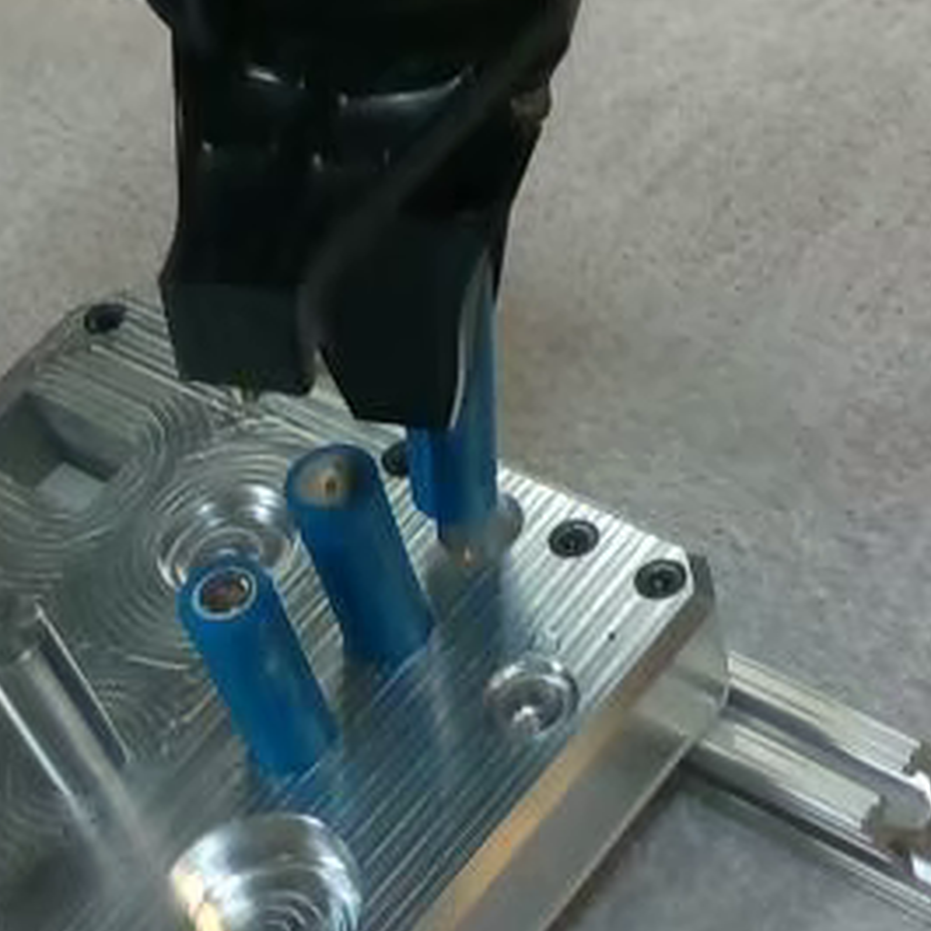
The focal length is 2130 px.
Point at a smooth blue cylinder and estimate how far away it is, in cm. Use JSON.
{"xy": [334, 488], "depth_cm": 39.6}
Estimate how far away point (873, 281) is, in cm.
54.0
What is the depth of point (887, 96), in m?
0.578
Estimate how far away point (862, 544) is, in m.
0.493
